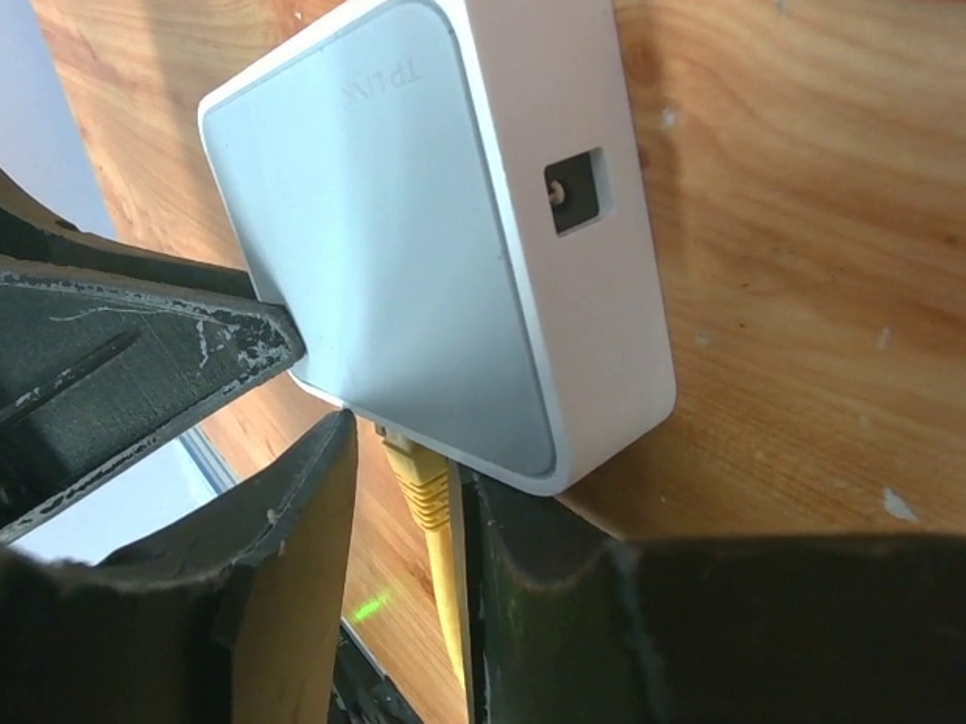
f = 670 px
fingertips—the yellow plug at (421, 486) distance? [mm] 15
